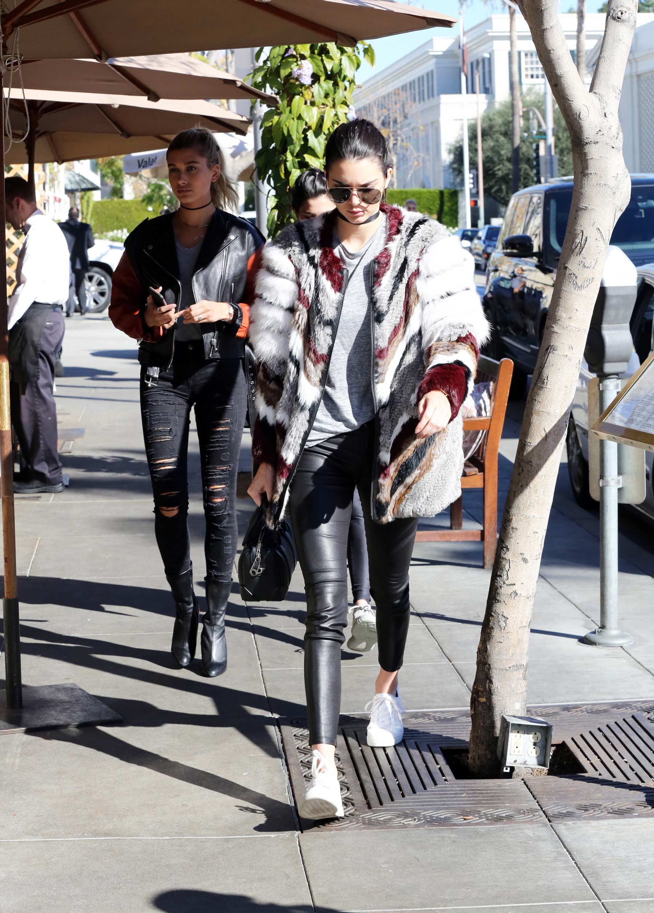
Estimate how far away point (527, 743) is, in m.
3.768
